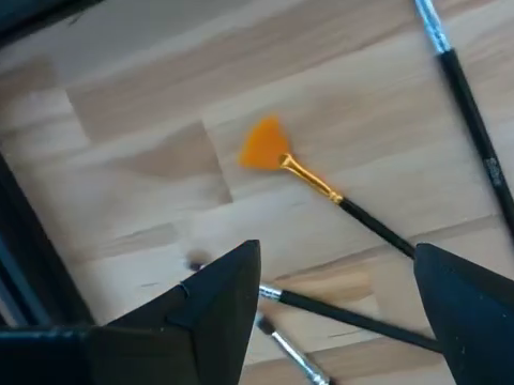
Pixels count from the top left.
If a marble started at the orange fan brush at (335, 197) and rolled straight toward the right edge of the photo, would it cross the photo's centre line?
no
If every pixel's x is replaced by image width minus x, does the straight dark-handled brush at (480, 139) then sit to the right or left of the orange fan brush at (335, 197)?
left
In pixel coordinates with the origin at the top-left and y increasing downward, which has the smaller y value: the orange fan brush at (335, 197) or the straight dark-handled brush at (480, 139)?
the straight dark-handled brush
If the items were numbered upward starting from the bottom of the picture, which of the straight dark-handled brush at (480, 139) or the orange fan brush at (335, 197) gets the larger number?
the straight dark-handled brush
